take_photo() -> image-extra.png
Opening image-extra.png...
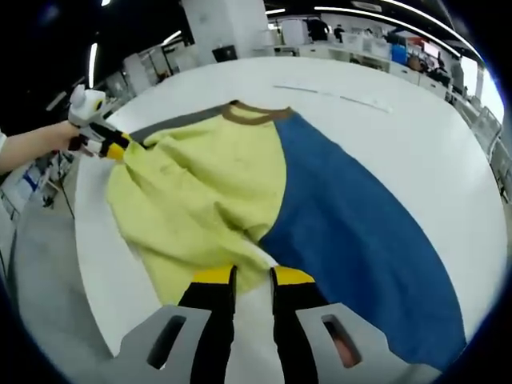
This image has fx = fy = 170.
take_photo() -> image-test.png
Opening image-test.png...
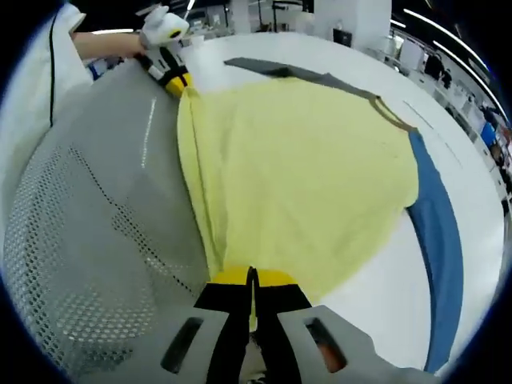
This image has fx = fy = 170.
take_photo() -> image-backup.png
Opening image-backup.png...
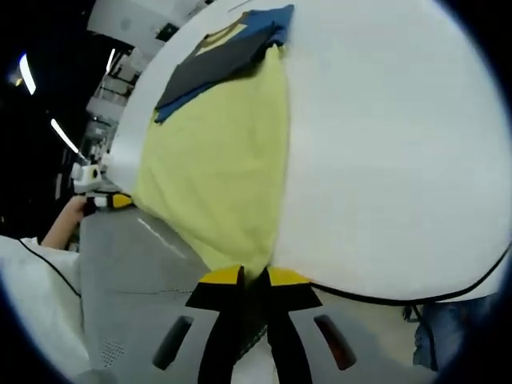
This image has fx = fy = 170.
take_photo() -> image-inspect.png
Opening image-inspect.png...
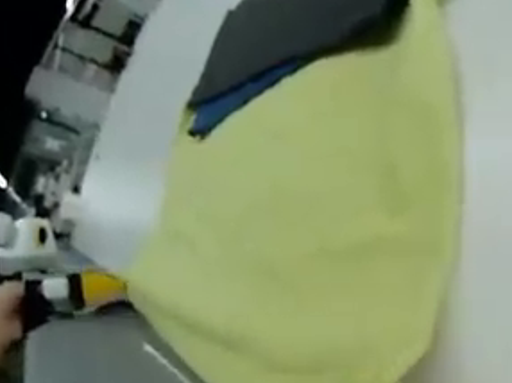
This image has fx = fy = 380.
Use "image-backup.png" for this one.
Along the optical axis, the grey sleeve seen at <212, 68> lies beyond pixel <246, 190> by 6.6 centimeters.
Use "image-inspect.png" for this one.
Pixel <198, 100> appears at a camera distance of 41.4 centimeters.
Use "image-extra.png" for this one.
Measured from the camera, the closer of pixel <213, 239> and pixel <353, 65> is pixel <213, 239>.
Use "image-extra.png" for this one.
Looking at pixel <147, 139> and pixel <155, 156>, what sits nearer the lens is pixel <155, 156>.
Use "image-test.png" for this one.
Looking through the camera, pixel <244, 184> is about 17.3 centimeters away.
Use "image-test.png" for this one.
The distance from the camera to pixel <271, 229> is 14.6 centimeters.
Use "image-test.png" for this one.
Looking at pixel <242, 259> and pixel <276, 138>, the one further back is pixel <276, 138>.
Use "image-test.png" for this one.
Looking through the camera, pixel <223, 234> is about 14.7 centimeters away.
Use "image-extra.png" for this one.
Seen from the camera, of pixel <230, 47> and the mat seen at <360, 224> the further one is pixel <230, 47>.
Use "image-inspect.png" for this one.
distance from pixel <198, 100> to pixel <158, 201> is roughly 13.2 centimeters
